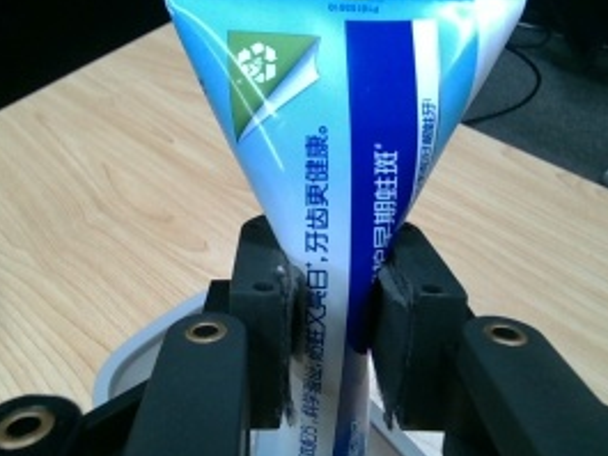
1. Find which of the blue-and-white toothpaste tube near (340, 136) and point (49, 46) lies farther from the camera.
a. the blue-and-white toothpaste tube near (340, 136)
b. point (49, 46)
b
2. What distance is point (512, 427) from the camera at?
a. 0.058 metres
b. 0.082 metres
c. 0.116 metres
a
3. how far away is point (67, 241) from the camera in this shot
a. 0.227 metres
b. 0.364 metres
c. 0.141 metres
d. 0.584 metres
b
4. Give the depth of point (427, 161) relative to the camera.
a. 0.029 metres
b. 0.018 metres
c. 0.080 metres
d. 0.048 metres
c
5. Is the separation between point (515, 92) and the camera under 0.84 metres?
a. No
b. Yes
a
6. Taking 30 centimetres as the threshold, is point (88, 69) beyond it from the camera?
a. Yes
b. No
a
